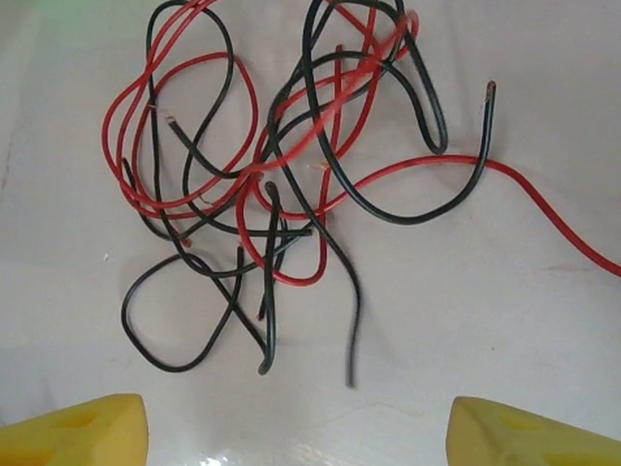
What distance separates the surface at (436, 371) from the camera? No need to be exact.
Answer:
21 centimeters
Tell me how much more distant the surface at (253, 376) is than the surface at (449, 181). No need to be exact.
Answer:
4 centimeters
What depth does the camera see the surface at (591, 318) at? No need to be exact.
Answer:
19 centimeters
